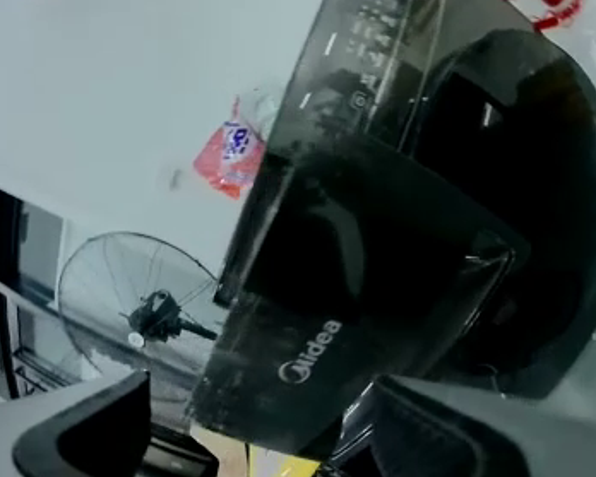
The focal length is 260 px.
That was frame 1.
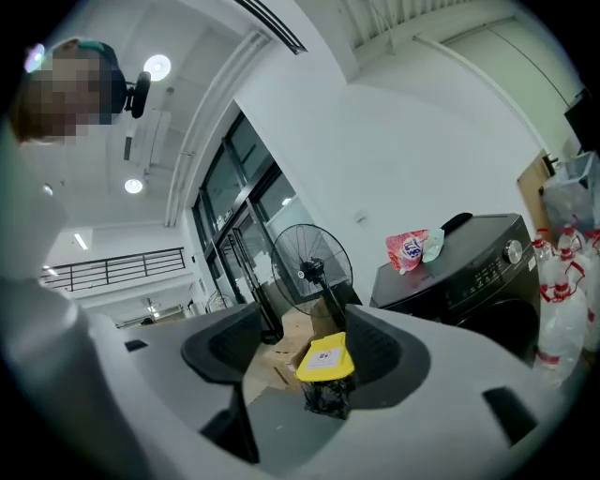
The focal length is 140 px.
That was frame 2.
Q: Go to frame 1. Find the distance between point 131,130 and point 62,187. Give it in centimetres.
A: 45.8 cm
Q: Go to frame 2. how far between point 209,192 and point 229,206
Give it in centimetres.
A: 127.9 cm
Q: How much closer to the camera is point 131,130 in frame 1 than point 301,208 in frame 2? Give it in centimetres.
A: 92.5 cm
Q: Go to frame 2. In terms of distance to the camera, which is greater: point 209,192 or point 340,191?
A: point 209,192
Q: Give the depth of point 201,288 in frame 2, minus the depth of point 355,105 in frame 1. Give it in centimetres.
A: 308.0 cm
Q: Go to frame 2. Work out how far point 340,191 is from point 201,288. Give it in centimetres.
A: 423.5 cm
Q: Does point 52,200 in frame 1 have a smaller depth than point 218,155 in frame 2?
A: yes
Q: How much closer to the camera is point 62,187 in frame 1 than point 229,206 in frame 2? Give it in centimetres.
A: 199.1 cm
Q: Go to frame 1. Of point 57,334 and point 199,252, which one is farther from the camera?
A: point 57,334
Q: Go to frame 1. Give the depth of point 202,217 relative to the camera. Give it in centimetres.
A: 104.8 cm
